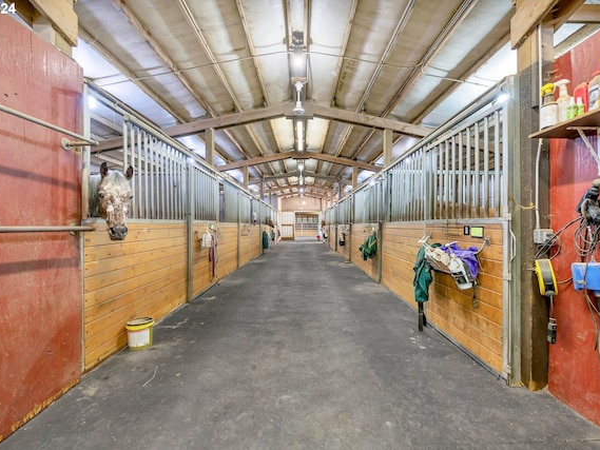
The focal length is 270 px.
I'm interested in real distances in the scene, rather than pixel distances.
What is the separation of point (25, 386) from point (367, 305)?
3391 mm

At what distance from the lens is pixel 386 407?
1619 millimetres

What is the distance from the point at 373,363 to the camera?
2171 mm

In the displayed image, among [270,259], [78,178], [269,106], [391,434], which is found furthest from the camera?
[270,259]

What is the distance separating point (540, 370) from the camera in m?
1.77

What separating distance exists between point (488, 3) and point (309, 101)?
166 inches

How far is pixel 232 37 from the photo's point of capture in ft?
13.3

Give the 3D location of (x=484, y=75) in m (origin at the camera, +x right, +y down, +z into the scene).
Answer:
(2.95, -2.39, 4.22)

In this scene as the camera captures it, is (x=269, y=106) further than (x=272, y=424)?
Yes

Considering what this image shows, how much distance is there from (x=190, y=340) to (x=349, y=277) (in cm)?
389

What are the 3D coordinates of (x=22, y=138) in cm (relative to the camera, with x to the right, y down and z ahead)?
(-158, -49, 155)

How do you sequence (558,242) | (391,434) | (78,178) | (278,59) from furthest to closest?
1. (278,59)
2. (78,178)
3. (558,242)
4. (391,434)

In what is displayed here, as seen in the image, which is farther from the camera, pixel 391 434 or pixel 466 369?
pixel 466 369

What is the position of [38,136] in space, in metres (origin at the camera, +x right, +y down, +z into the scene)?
(-1.58, -0.54, 1.65)

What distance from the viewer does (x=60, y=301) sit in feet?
5.90

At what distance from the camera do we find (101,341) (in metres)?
2.20

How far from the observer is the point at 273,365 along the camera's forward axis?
2.14m

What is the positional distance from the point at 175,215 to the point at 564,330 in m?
4.07

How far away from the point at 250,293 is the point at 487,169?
3706 mm

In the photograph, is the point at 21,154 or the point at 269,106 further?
the point at 269,106

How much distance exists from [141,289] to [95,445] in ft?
5.43

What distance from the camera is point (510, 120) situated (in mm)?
1863

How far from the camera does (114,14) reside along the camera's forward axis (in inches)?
130
